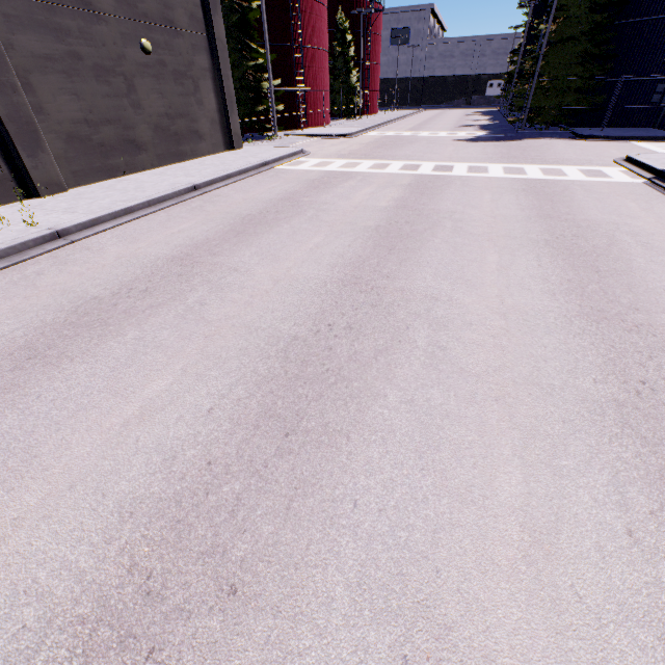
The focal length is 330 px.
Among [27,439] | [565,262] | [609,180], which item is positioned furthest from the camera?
[609,180]

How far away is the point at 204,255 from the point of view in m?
7.11

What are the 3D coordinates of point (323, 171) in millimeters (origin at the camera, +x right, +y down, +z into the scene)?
(-384, -6982, 14461)

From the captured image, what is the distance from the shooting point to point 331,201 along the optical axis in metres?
10.5

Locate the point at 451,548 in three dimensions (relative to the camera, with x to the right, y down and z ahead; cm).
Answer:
(87, 158, 243)

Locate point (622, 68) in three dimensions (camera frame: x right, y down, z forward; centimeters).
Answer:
(2001, -1822, 2291)

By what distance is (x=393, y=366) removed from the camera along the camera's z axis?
4066 mm

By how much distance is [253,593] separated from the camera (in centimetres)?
224

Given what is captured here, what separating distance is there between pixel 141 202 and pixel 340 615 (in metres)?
11.2

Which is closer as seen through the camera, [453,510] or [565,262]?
[453,510]

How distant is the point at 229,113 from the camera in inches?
709

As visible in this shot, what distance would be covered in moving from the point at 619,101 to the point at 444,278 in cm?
2987

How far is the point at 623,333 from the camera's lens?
4496mm

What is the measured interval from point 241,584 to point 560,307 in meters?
5.39

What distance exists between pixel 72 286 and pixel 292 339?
4.55 metres

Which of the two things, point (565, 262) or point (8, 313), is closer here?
point (8, 313)

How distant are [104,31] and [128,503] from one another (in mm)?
16266

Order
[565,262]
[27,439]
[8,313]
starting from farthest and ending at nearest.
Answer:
[565,262] > [8,313] > [27,439]

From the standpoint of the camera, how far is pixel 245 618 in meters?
2.13

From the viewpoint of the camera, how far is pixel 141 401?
369cm

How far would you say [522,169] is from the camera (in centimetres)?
1375

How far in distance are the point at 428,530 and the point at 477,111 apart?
65295mm
